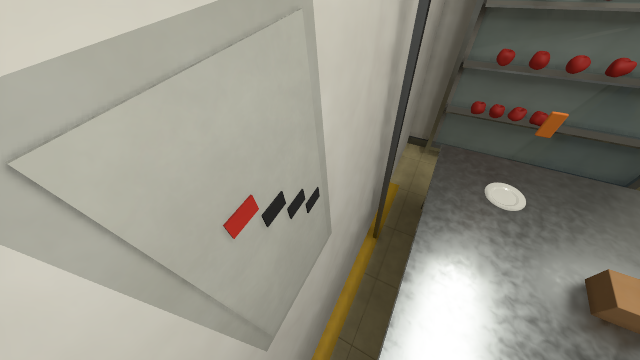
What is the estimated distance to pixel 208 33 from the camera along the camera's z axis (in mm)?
294

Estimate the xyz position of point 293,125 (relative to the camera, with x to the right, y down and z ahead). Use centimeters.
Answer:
(-6.1, -12.5, 53.0)

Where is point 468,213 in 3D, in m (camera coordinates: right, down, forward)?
(1.052, 0.237, 1.630)

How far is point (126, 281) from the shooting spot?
30.1 centimetres

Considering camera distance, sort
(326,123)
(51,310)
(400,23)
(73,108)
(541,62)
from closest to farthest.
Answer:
(73,108)
(51,310)
(326,123)
(400,23)
(541,62)

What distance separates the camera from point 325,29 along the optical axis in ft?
1.744

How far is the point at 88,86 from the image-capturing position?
0.212m

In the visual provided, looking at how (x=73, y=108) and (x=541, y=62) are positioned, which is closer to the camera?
(x=73, y=108)

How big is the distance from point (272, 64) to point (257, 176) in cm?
21.2

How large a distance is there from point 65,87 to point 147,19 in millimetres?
101

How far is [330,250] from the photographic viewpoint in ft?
4.150

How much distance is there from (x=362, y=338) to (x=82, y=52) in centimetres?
233.0

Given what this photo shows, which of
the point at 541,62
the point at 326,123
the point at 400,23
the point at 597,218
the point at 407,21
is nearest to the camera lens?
the point at 326,123

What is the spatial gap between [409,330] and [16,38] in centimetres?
153.3

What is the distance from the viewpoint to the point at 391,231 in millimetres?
2563

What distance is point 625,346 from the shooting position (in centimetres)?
109.7

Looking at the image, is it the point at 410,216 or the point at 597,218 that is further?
the point at 410,216

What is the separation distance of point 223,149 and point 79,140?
0.558 ft

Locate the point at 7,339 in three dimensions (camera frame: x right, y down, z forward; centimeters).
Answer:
(-29.4, 15.0, 21.7)

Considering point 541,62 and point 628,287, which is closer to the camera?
point 628,287

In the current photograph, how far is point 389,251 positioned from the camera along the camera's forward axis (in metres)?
2.415

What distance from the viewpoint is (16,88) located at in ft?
0.579

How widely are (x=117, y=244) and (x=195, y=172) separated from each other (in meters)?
0.123
